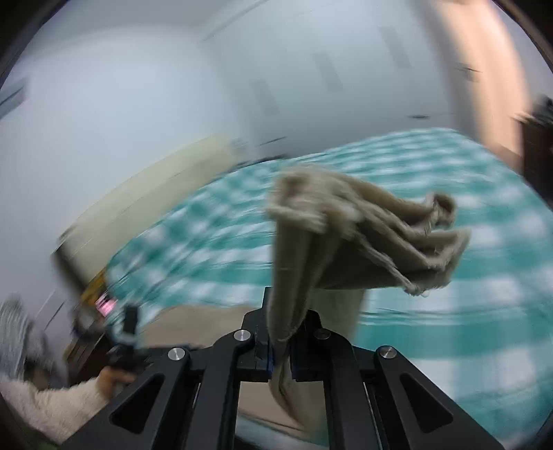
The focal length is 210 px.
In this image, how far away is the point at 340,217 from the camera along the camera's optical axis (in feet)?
0.209

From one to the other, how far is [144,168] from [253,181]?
0.799 meters

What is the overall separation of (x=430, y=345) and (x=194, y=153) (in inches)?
66.64

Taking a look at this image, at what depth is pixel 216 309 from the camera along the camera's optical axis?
54.6 cm

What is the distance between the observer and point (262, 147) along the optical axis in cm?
250.0

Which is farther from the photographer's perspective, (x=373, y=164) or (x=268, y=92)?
(x=268, y=92)

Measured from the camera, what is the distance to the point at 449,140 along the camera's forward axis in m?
0.845

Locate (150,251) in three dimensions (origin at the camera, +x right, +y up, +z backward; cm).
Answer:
(-60.6, -6.7, -86.9)

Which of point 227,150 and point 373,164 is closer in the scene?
point 373,164

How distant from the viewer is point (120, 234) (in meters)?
0.913

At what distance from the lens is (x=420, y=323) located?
294 mm

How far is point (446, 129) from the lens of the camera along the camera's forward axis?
1014 mm

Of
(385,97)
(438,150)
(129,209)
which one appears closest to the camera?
(438,150)

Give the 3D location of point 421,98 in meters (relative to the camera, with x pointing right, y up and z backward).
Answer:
(1.399, 1.364, -1.393)

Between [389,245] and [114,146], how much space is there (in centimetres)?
170.3

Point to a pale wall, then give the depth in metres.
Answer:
[138,87], 1.166 metres

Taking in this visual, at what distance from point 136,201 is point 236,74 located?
2001mm

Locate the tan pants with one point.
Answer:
(346, 228)

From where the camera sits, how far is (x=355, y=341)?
0.333 meters
